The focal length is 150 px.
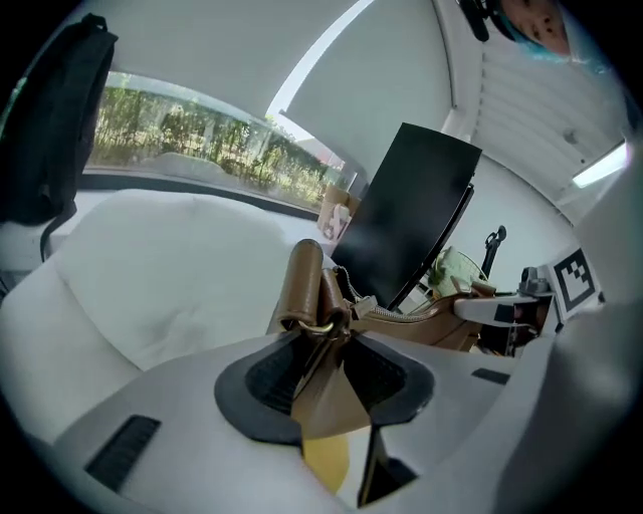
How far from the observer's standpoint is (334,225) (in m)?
0.75

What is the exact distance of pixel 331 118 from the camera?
0.53 meters

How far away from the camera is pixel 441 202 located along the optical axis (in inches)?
17.39

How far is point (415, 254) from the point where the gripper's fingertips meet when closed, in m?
0.54

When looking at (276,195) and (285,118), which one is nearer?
(285,118)

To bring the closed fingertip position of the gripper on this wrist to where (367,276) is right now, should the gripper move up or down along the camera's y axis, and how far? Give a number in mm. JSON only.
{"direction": "down", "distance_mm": 39}

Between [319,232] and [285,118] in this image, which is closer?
[285,118]

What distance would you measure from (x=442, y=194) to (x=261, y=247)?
2.013 ft

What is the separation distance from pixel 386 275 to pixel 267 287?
463mm

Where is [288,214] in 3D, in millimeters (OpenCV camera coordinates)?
(-179, -230, 820)

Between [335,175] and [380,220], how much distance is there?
0.56 m

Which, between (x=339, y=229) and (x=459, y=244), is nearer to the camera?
(x=339, y=229)

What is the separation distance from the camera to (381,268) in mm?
600

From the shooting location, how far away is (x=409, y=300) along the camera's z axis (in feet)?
3.76

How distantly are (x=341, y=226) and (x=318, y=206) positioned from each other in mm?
357

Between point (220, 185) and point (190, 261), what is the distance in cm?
48.4

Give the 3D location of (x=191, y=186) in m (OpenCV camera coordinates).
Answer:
(-0.474, -0.254, 0.426)

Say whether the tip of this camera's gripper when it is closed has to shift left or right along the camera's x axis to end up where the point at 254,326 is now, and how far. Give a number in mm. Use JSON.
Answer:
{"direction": "left", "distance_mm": 166}

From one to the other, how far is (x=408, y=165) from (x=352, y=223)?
339mm

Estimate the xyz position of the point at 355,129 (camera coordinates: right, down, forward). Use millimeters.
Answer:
(175, -648, 633)

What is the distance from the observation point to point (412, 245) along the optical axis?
51.9 cm

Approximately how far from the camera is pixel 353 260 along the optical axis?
2.223 ft

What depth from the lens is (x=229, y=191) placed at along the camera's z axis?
54.0 cm

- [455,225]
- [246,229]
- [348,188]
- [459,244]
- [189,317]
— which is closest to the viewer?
[189,317]

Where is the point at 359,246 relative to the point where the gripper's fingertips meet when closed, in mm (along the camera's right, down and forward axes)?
(160, -93, 544)

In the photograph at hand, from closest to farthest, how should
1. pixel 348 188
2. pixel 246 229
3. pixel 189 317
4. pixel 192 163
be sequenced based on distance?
pixel 189 317
pixel 246 229
pixel 192 163
pixel 348 188

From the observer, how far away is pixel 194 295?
217 millimetres
